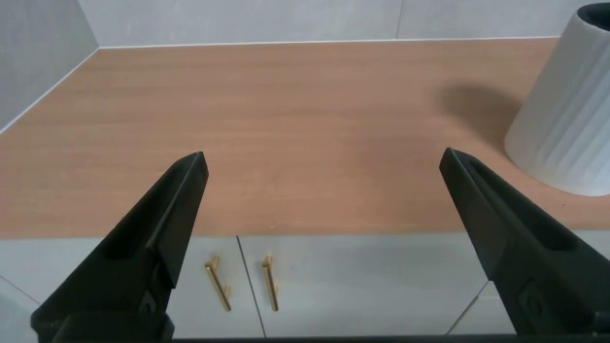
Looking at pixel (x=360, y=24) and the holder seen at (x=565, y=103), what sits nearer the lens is the holder seen at (x=565, y=103).
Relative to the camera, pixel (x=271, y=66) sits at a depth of 710 mm.
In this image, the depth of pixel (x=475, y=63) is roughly 730 mm.
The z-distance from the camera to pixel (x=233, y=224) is 379 mm.
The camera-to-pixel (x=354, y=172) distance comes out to 449 mm.
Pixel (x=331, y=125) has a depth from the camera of 535 mm.
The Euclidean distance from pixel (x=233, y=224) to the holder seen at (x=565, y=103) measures 431 mm.
